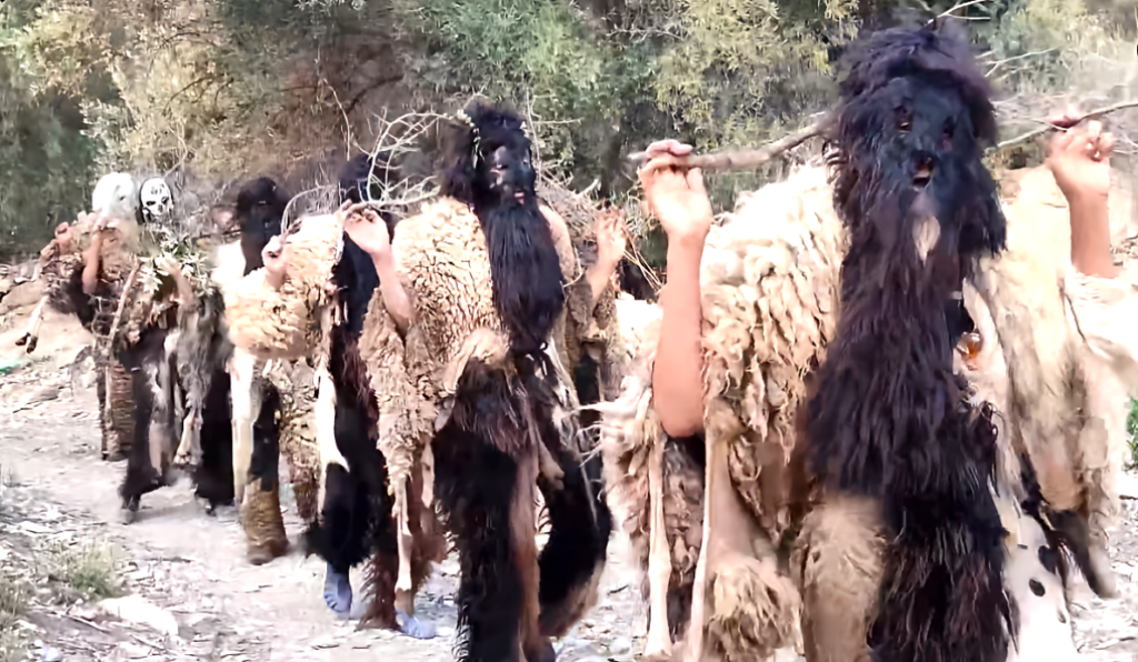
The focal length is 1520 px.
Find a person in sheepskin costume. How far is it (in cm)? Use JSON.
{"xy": [458, 384], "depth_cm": 454.7}
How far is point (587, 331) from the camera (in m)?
4.497
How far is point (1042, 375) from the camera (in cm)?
376.8
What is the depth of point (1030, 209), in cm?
380.6
